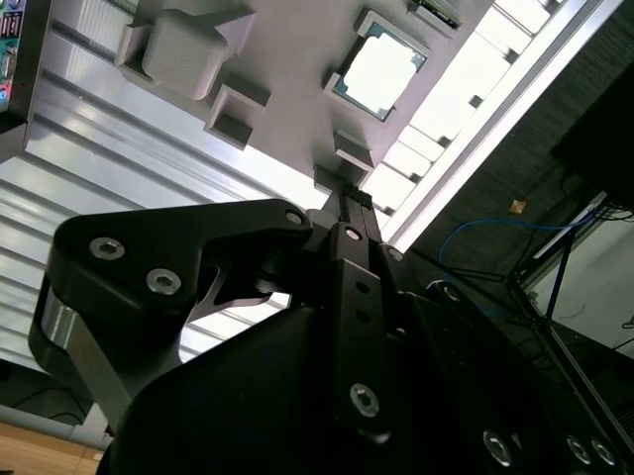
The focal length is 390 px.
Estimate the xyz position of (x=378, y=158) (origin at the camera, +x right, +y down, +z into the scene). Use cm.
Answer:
(5.4, -6.6, 33.8)

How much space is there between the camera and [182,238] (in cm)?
8.9

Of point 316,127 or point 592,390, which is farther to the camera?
point 592,390

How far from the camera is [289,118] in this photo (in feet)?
1.04

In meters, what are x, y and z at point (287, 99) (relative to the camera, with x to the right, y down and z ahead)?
(-0.022, -0.108, 0.310)

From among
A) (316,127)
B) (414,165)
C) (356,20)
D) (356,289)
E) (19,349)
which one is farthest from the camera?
(19,349)

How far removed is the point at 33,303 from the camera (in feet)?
1.42

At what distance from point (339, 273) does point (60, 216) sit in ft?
1.23

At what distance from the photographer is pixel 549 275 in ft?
4.17

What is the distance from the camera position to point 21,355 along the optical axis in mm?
480

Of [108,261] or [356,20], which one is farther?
[356,20]

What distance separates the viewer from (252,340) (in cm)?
7.6

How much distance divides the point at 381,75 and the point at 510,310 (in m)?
1.37

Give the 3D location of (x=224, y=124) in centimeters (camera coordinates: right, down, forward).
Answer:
(-7.0, -8.6, 30.1)

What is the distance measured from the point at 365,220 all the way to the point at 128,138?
0.27m

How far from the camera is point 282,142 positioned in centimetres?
33.0

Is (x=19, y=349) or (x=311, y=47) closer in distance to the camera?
(x=311, y=47)

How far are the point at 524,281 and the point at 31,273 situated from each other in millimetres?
1356

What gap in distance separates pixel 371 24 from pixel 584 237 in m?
1.23

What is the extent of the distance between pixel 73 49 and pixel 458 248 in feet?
4.34

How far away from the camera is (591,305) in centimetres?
135.2

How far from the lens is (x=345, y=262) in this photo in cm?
10.4

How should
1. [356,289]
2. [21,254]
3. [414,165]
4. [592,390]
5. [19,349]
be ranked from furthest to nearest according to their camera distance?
[592,390] > [19,349] > [21,254] > [414,165] > [356,289]
